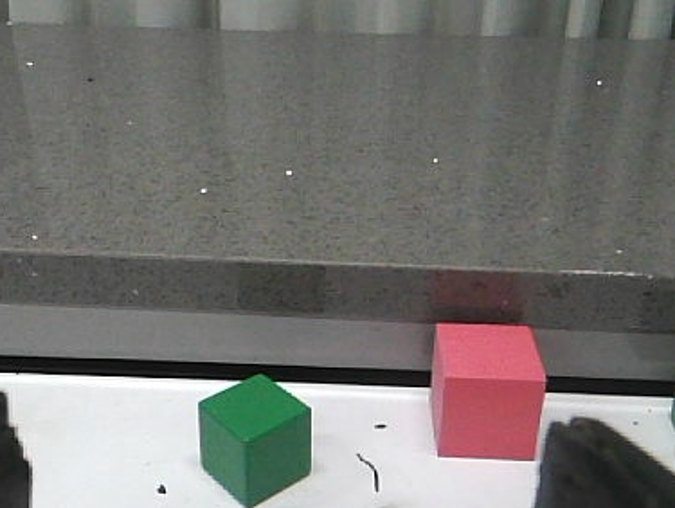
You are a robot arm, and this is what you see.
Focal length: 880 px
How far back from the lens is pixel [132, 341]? Roughly 60.5 cm.
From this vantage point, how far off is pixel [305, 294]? Approximately 58.2 cm.
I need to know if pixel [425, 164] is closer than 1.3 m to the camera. Yep
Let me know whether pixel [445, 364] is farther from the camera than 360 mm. Yep
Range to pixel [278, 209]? Approximately 63.9 cm.
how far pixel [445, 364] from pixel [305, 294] The distance is about 10.7 cm.
